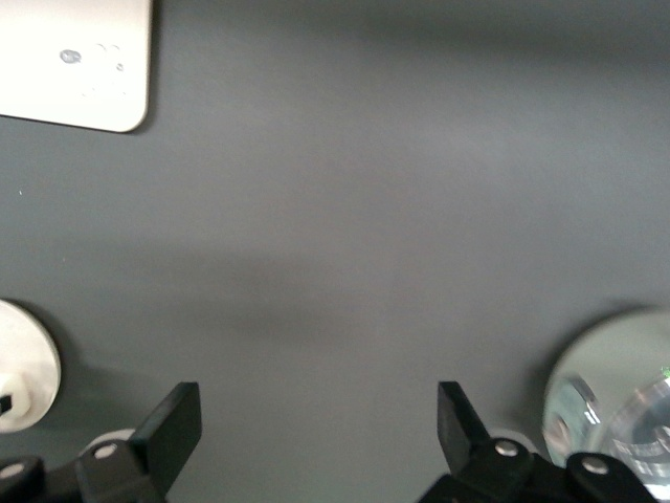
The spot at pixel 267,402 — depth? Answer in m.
0.555 m.
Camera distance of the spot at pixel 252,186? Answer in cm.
49.6 cm.
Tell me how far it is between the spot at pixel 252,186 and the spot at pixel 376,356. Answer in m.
0.267 m.
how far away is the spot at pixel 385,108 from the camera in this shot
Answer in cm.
46.3 cm.
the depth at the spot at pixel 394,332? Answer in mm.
516 mm.
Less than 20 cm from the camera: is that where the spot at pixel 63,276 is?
No.
